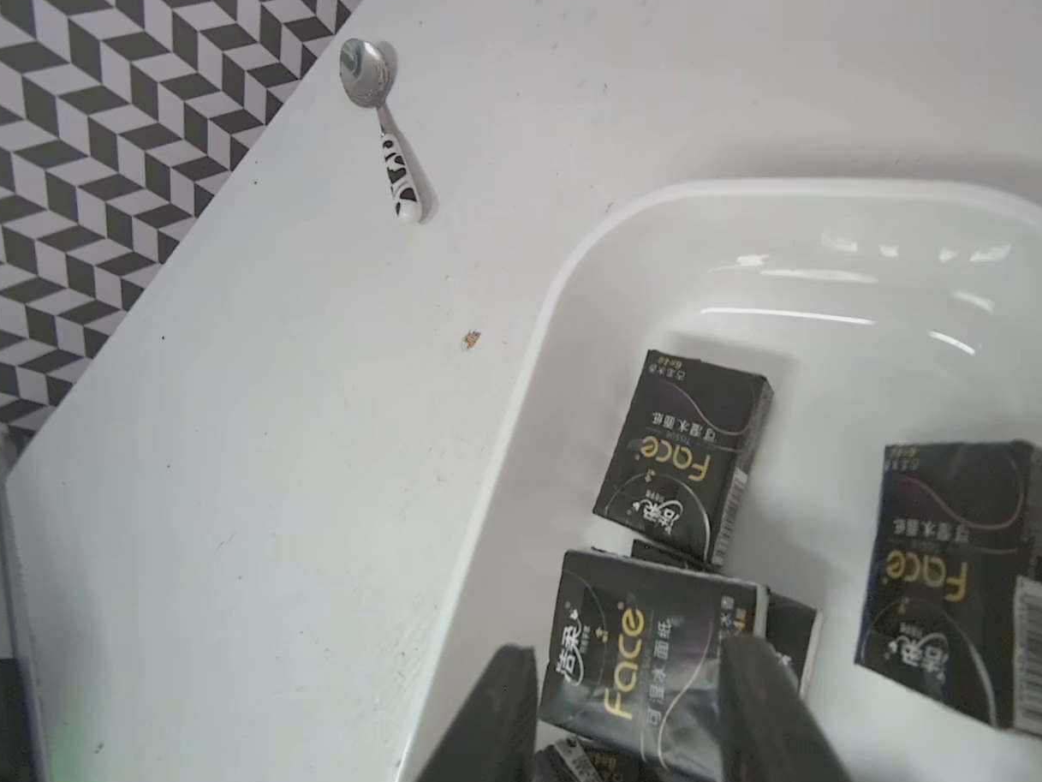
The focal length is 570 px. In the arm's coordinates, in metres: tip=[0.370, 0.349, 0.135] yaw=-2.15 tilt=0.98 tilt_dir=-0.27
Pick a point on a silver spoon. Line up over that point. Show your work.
Silver spoon: at (364, 67)
Where the gripper would land: (694, 645)
Offset right in the picture ≈ -0.219 m
Offset up in the picture ≈ 0.336 m
Picture right, in the arm's axes = (cos(yaw), sin(yaw)) = (cos(-2.15), sin(-2.15)) = (-0.547, -0.837)
Picture up, in the arm's axes = (-sin(yaw), cos(yaw)) = (0.837, -0.547)
Move = offset right · picture right + offset up · picture up = -0.219 · (-0.547, -0.837) + 0.336 · (0.837, -0.547) = (0.401, 0.000) m
New position = tip + move = (0.370, 0.349) + (0.401, 0.000) = (0.771, 0.349) m
Length of the move = √(0.401² + 0.000²) = 0.401 m
Lined up to begin with (within 0.02 m)? 0.401 ≥ 0.02, so no
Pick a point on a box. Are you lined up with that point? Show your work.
Box: at (963, 605)
Where the gripper would land: (694, 645)
Offset right in the picture ≈ 0.065 m
Offset up in the picture ≈ 0.009 m
Picture right, in the arm's axes = (cos(yaw), sin(yaw)) = (cos(-2.15), sin(-2.15)) = (-0.547, -0.837)
Picture up, in the arm's axes = (-sin(yaw), cos(yaw)) = (0.837, -0.547)
Move = offset right · picture right + offset up · picture up = 0.065 · (-0.547, -0.837) + 0.009 · (0.837, -0.547) = (-0.028, -0.059) m
New position = tip + move = (0.370, 0.349) + (-0.028, -0.059) = (0.342, 0.290) m
Length of the move = √((-0.028)² + (-0.059)²) = 0.065 m
Lined up (within 0.02 m)? 0.065 ≥ 0.02, so no
